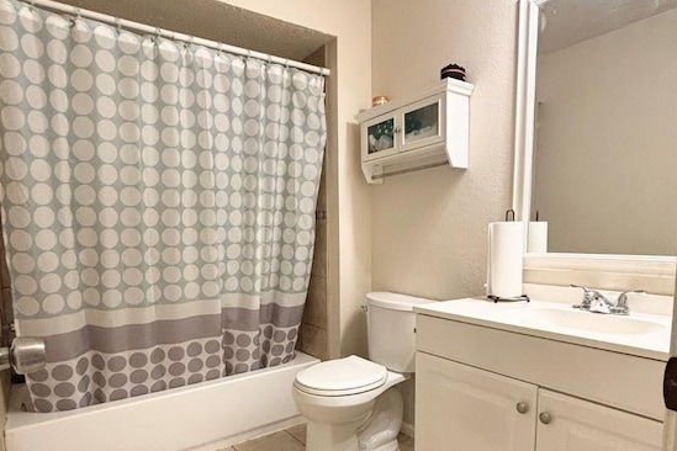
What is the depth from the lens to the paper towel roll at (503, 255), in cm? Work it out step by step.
Edge pixels: (506, 220), (505, 300)
Real size parallel to the image plane ≈ 28.4 cm
Size in pixels = sqrt((506 - 505)^2 + (300 - 220)^2) = 80 px
Focal length ≈ 420 px
Distance = focal length * real size / size in pixels = 420 * 28.4 / 80 = 149.1 cm
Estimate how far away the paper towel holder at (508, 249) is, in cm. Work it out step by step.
Edge pixels: (507, 209), (509, 302)
Real size parallel to the image plane ≈ 33.9 cm
Size in pixels = sqrt((509 - 507)^2 + (302 - 209)^2) = 93 px
Distance = focal length * real size / size in pixels = 420 * 33.9 / 93 = 153.1 cm
